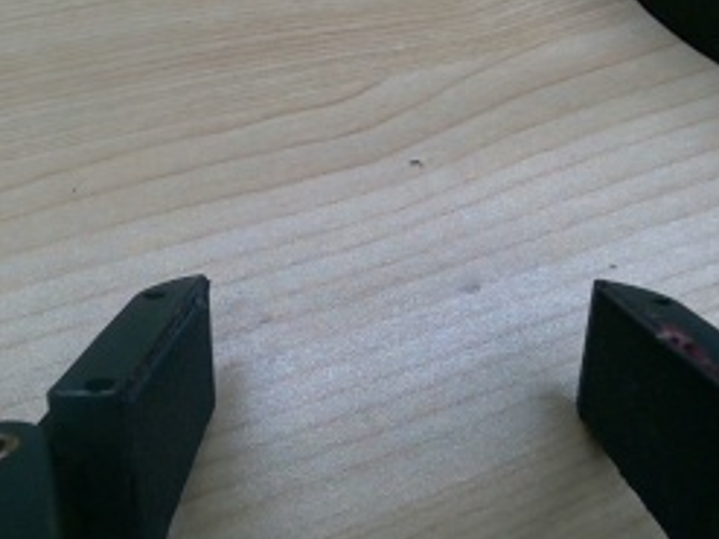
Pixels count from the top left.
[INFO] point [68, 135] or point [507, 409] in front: point [507, 409]
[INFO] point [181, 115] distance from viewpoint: 143 mm
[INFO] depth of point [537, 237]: 131 mm
